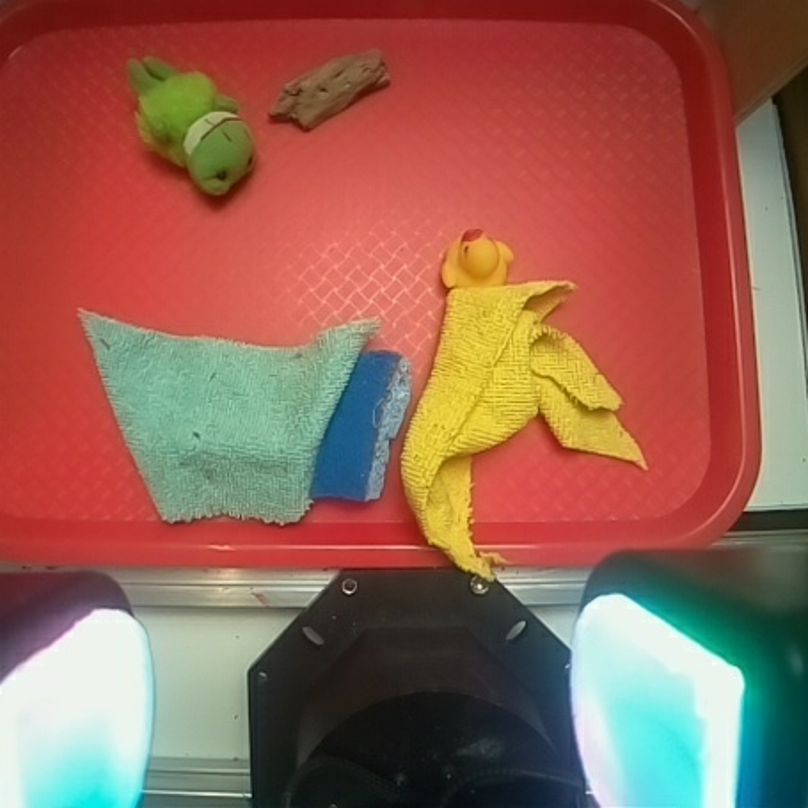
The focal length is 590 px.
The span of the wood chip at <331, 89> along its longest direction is 7 centimetres.
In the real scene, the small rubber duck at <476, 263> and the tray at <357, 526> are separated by 14 centimetres, point to point.
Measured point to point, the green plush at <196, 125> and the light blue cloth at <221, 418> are 14 centimetres apart.
